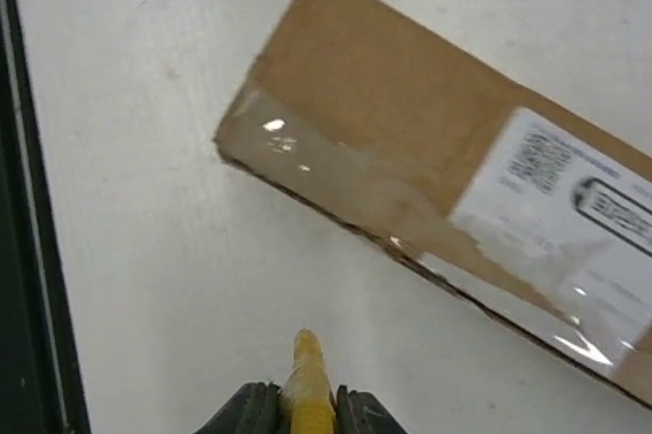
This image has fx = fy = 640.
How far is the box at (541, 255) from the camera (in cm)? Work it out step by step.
True span ~ 7.0 cm
Edge pixels: (504, 321), (612, 135)
Apparent span = sqrt((612 - 504)**2 + (321 - 135)**2) = 215 px
Depth = focal length * true span / apparent span = 640 * 7.0 / 215 = 20.8 cm
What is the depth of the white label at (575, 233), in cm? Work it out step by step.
True span ~ 6.2 cm
Edge pixels: (519, 324), (619, 164)
Apparent span = sqrt((619 - 519)**2 + (324 - 164)**2) = 189 px
Depth = focal length * true span / apparent span = 640 * 6.2 / 189 = 21.0 cm
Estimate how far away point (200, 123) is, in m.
0.292
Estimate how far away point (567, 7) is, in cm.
28.0
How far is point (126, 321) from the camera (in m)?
0.296
